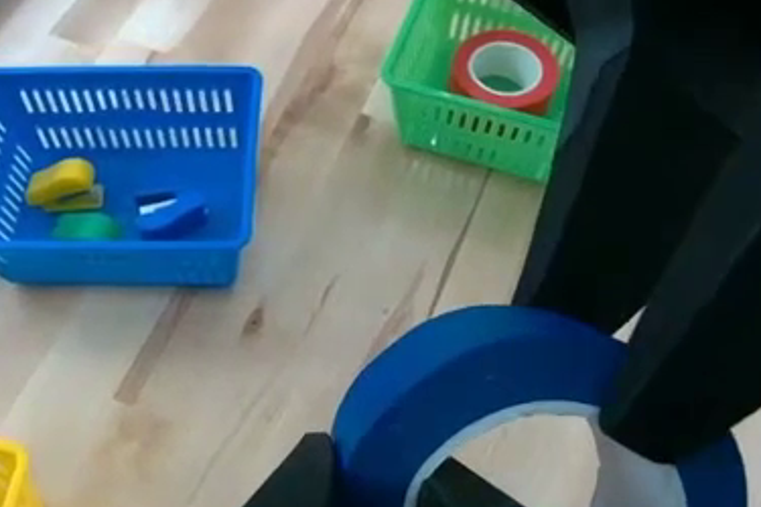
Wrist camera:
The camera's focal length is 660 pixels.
> What lateral correction lines the TCP up with the green basket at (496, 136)? (Unit: millimetres)
99 millimeters right.
> Where does the green basket lie vertically with respect to the gripper's line of approach, according to the wrist camera? (Unit: millimetres)
43 millimeters up.
> The blue tape roll within 70 millimeters of the fingers' ends?
Yes.
> what's the forward distance to the green basket from the fingertips along the gripper's axis
(Unit: millimetres)
Approximately 312 millimeters.
